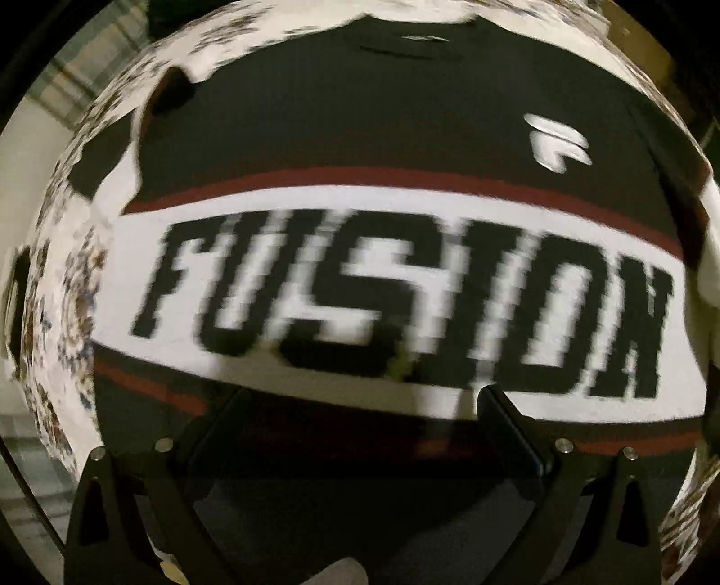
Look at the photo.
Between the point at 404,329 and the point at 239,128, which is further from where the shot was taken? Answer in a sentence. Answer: I think the point at 239,128.
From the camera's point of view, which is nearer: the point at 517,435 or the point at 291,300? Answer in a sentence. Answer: The nearer one is the point at 517,435.
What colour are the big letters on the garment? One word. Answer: Black
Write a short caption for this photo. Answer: A sweater with a large printed word lies spread out beneath a robot's gripper.
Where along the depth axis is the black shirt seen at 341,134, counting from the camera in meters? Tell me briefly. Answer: Close to 0.142 m.
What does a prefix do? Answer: A prefix is added to the start of a word to change its meaning.
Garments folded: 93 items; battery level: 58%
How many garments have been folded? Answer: 93 items
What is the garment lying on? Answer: It is lying on a pale fabric with a floral pattern.
